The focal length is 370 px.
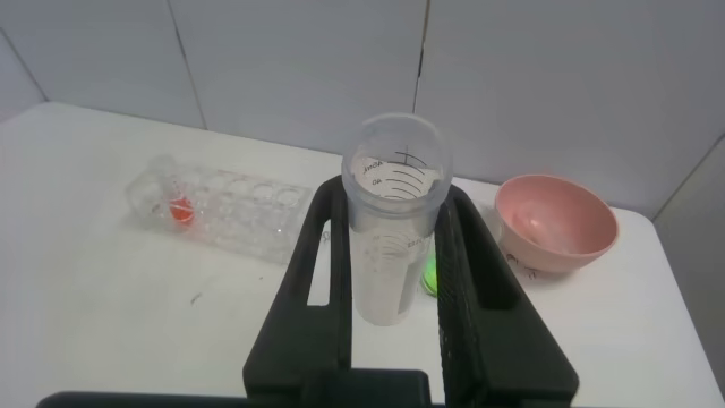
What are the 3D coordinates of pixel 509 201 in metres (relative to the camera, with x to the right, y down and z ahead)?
(0.212, -0.010, 0.521)

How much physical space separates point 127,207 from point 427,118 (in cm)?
49.3

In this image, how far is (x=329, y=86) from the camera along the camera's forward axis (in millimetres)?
584

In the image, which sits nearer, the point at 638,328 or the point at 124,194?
the point at 638,328

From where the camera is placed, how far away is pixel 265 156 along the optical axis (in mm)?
666

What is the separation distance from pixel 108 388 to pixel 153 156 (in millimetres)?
423

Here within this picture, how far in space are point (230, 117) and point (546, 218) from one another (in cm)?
56.4

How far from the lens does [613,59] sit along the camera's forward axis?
44.7cm

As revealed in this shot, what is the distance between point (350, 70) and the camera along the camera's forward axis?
21.86 inches

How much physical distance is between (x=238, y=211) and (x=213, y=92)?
0.889 feet

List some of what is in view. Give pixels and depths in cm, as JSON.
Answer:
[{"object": "emptied tube", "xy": [390, 221], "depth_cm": 10.8}]

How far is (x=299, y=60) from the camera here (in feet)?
1.861

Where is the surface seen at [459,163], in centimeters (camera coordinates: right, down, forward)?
(16.6, -7.4, 61.5)

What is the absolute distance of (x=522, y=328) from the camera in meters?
0.073

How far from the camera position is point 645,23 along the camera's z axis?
1.360 feet

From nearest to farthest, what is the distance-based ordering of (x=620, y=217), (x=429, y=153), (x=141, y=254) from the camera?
(x=429, y=153), (x=141, y=254), (x=620, y=217)

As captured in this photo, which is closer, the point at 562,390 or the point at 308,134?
the point at 562,390

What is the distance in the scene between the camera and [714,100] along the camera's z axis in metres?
0.447
